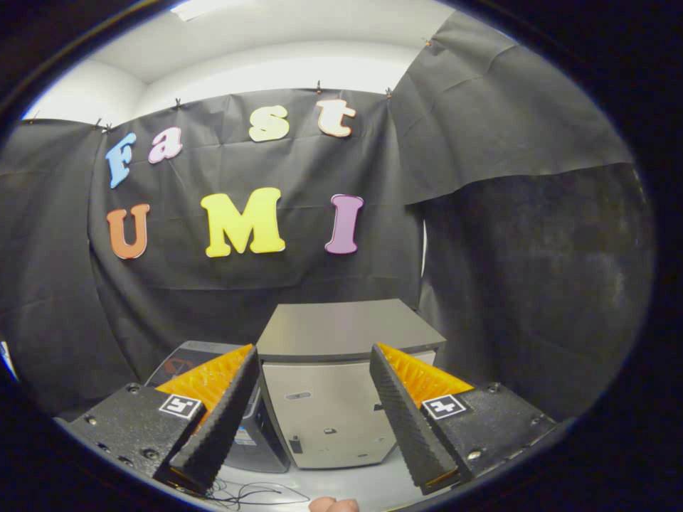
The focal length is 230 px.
what depth is the spot at pixel (305, 262) at
Options: 981 millimeters | 677 millimeters
677 millimeters
What's the camera's distance to the spot at pixel (408, 414)?
Options: 233 millimeters | 128 millimeters | 427 millimeters | 70 millimeters
70 millimeters
If I'm looking through this camera, how far away is the spot at pixel (485, 206)?
Options: 814 millimeters | 451 millimeters
451 millimeters
